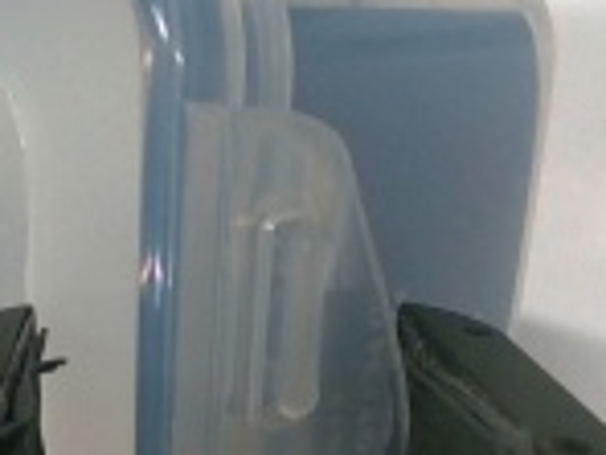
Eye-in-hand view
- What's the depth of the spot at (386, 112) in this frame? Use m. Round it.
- 0.10 meters
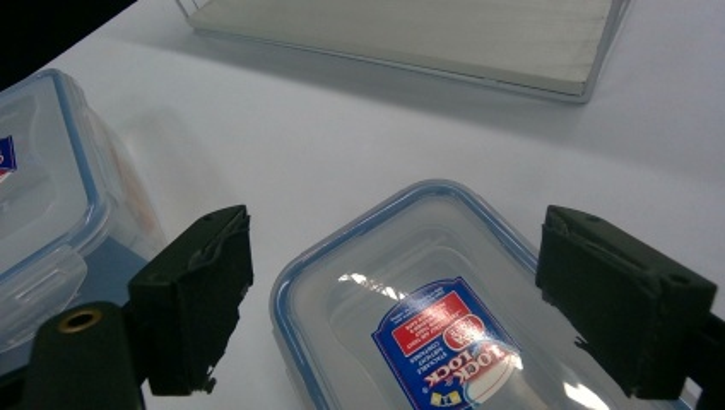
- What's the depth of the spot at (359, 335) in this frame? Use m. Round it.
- 0.12 meters
